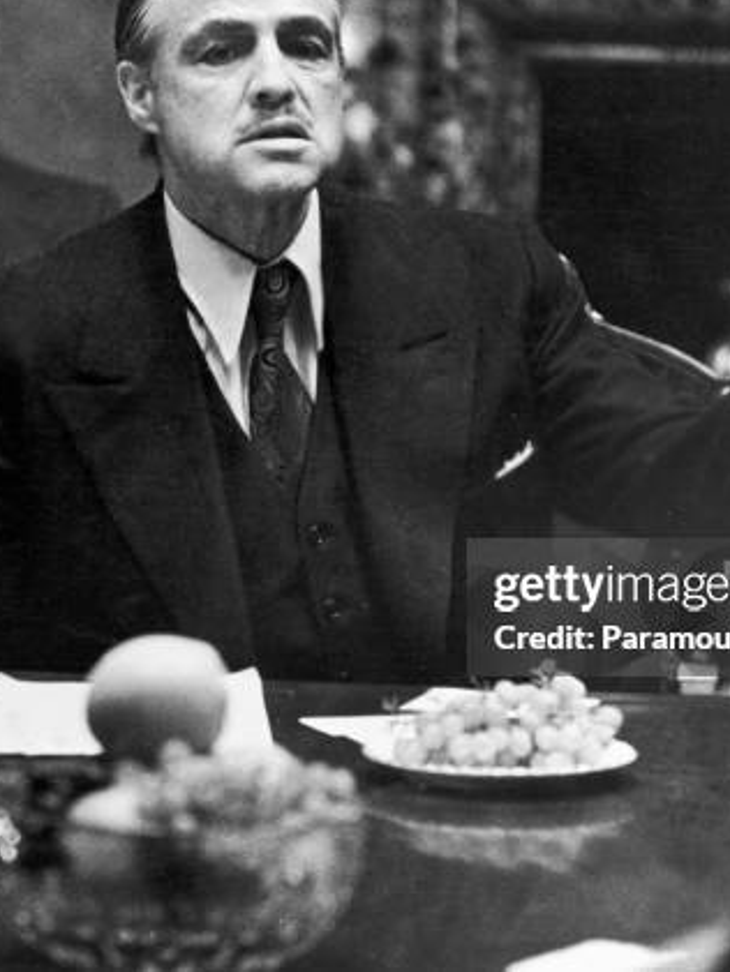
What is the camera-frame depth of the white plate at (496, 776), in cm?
148.1
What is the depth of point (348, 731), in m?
1.702
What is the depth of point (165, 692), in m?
1.277
